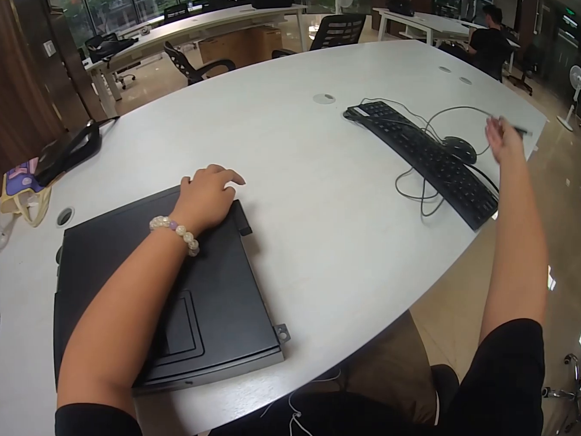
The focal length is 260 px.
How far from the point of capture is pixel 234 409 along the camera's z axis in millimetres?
273

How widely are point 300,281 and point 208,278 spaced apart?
145 mm

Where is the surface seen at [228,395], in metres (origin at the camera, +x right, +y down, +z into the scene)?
(-0.075, 0.235, 0.283)

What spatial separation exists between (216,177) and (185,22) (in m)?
2.66

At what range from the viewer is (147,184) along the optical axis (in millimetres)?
546

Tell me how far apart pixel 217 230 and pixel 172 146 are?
1.308 ft

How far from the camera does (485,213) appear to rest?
42.6 cm

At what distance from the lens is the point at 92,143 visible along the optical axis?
0.62 m

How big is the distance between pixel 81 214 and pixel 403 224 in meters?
0.70

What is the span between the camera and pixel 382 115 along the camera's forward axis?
62.3cm

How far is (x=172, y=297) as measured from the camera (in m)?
0.28

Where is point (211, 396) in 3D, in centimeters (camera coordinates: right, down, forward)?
(-9.8, 23.8, 28.0)

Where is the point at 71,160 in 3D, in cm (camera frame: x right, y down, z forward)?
(-65.8, -17.8, 58.0)

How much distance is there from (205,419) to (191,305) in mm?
170

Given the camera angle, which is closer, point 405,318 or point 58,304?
point 58,304

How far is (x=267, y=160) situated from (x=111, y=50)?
2.33 metres

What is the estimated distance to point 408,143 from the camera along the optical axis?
1.789 feet

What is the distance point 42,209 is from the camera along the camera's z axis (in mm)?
489

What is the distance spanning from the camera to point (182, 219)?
0.29 meters
